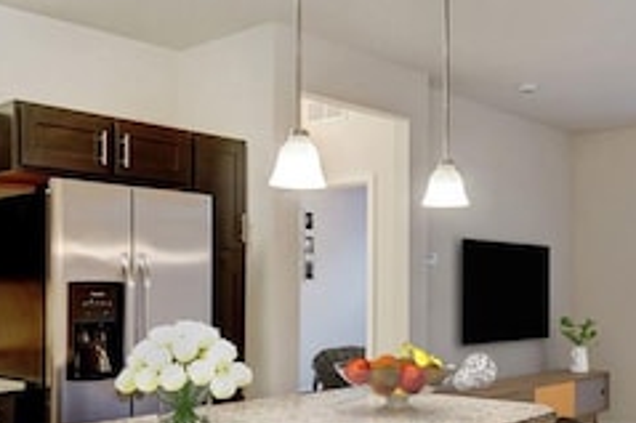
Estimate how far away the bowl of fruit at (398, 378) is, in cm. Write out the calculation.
Endpoints: (349, 385), (444, 363)
Physical span ≈ 32.0 cm
Apparent span = sqrt((444 - 349)^2 + (385 - 363)^2) = 98 px
Focal length ≈ 840 px
Distance from the camera = focal length * physical span / apparent span = 840 * 32.0 / 98 = 274.3 cm
